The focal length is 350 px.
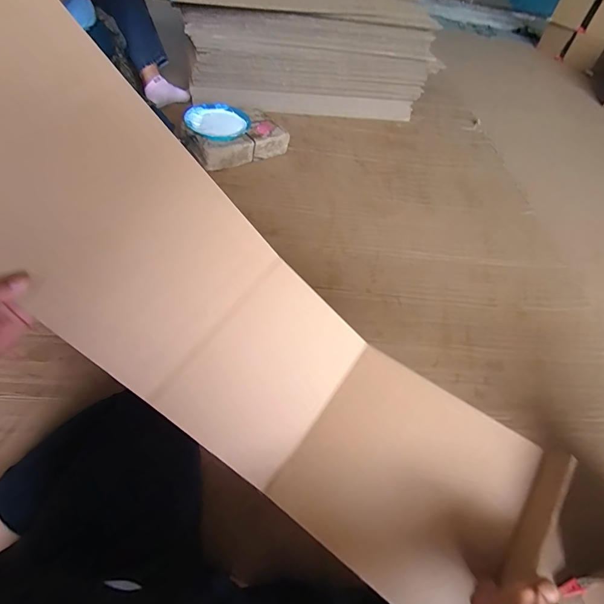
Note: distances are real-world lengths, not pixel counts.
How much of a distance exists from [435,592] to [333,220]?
0.931m

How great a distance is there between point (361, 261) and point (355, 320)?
214 mm

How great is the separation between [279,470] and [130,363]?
0.826 ft

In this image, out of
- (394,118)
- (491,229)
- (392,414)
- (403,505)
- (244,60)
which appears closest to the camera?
(403,505)

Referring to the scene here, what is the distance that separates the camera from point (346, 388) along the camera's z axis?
54.4cm

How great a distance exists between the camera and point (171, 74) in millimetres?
1389

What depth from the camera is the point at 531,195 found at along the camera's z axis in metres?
1.251

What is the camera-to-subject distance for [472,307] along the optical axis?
3.242 ft

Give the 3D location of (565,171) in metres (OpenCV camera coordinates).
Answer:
(1.059, -0.523, 1.399)

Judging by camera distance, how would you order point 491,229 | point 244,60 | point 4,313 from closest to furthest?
1. point 4,313
2. point 491,229
3. point 244,60

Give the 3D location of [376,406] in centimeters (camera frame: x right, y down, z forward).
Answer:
(11.1, 15.5, 53.0)

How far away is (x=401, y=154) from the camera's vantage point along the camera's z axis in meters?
1.385

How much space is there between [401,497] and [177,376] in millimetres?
333

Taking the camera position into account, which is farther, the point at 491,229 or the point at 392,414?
the point at 491,229

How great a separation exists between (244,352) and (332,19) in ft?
4.294

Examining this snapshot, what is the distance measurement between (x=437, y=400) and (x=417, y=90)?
1.428 metres

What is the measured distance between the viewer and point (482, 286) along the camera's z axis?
103.3 cm

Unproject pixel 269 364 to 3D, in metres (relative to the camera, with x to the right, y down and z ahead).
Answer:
(-0.046, 0.088, 0.504)

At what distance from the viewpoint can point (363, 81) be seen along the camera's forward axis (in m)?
1.400

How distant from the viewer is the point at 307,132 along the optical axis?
1.400 metres

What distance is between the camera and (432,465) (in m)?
0.476

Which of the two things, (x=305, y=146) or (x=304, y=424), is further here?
(x=305, y=146)

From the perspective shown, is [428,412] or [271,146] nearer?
[428,412]
